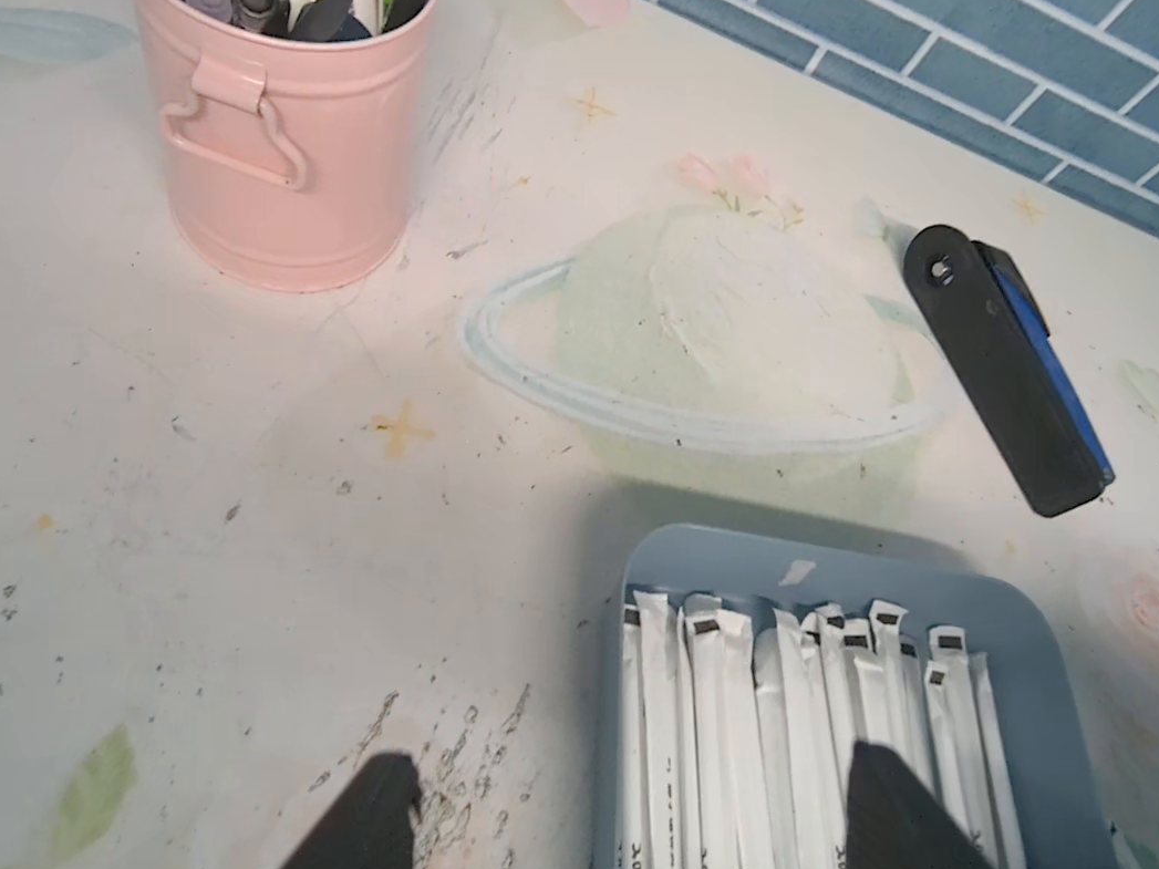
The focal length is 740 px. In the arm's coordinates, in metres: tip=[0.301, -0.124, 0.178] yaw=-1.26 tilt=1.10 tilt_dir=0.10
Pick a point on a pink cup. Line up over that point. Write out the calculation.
Pink cup: pixel (286, 120)
Where the gripper would land: (414, 826)
Gap right in the picture: about -0.079 m
Gap up in the picture: about 0.170 m
Picture right, in the arm's axes = (cos(yaw), sin(yaw)) = (cos(-1.26), sin(-1.26)) = (0.306, -0.952)
Picture up, in the arm's axes = (-sin(yaw), cos(yaw)) = (0.952, 0.306)
Move = gap right * picture right + gap up * picture up = -0.079 * (0.306, -0.952) + 0.170 * (0.952, 0.306) = (0.138, 0.127) m
Target = tip + move = (0.301, -0.124) + (0.138, 0.127) = (0.439, 0.003) m
Distance to move = sqrt(0.138^2 + 0.127^2) = 0.188 m
Lined up before moving (within 0.02 m)? 0.188 >= 0.02, so no
